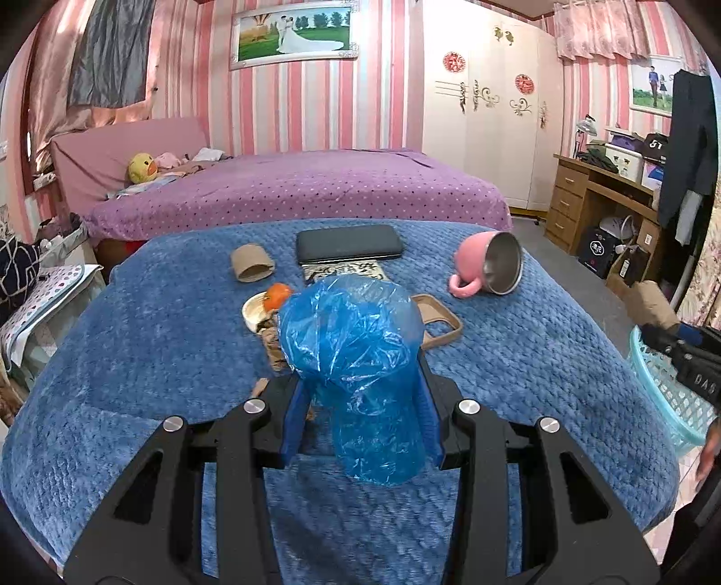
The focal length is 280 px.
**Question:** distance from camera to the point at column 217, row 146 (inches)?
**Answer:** Around 98.0 in.

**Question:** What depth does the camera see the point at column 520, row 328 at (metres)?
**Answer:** Around 0.269 m.

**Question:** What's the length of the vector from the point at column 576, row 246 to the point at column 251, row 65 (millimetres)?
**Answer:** Around 3455 mm.

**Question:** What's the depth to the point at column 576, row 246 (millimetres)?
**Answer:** Around 1676 mm.

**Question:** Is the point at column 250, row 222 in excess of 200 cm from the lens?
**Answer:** No.

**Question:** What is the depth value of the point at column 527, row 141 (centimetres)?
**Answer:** Around 207.7 cm.

